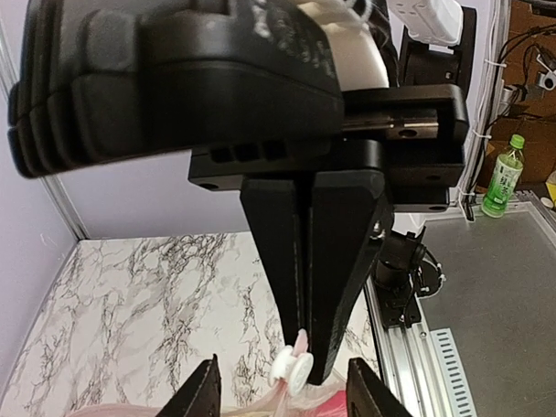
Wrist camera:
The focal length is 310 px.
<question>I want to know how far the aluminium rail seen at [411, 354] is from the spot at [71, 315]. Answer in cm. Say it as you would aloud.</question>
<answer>sixty-six centimetres</answer>
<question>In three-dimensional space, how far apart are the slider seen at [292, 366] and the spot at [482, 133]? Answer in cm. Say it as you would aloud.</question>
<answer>sixty-seven centimetres</answer>
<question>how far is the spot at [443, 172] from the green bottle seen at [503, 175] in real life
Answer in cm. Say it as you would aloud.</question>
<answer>sixty-five centimetres</answer>
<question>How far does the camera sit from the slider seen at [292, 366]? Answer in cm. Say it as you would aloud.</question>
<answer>nine centimetres</answer>
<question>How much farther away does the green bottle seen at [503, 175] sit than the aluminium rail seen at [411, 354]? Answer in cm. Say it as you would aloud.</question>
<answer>fourteen centimetres</answer>
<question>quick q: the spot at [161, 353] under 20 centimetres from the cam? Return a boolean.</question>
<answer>false</answer>
